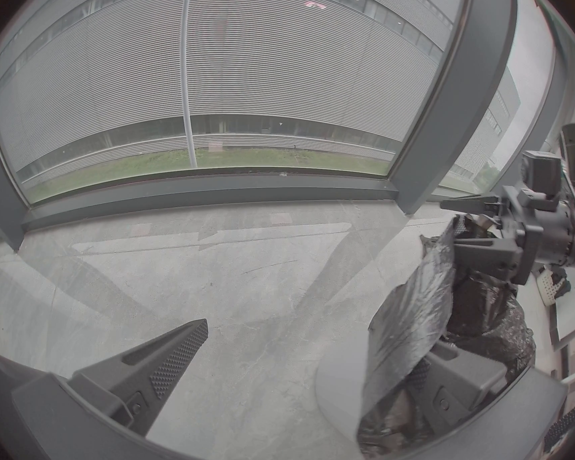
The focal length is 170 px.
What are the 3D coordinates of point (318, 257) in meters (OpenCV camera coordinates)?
(0.069, 0.061, 0.378)

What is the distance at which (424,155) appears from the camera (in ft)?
1.49

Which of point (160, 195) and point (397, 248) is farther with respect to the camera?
point (397, 248)

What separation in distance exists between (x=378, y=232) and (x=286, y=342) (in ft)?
1.26

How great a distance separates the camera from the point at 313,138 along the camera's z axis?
44.8 cm

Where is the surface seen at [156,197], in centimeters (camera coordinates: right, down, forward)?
(-31.7, -8.0, 35.6)

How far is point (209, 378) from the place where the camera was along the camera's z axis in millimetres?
196

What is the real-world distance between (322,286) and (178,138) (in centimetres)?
47.5

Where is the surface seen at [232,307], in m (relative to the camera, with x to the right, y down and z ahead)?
(-0.096, 0.134, 0.277)

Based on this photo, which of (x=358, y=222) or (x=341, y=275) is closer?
(x=341, y=275)

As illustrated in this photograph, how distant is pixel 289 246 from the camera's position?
383 mm

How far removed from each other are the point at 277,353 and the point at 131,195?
479 millimetres

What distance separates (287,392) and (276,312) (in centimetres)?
13.3

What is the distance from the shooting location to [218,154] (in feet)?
1.36

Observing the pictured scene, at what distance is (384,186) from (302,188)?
1.079ft

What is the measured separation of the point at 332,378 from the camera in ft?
0.74

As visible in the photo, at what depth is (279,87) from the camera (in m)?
0.33

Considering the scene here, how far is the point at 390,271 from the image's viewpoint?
38.7 cm

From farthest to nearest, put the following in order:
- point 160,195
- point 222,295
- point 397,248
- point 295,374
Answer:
point 397,248, point 160,195, point 222,295, point 295,374

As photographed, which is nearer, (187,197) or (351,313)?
(351,313)

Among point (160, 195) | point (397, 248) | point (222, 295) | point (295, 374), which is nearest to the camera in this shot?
point (295, 374)

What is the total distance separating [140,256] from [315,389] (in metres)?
0.41

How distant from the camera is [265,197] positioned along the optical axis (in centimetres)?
44.9
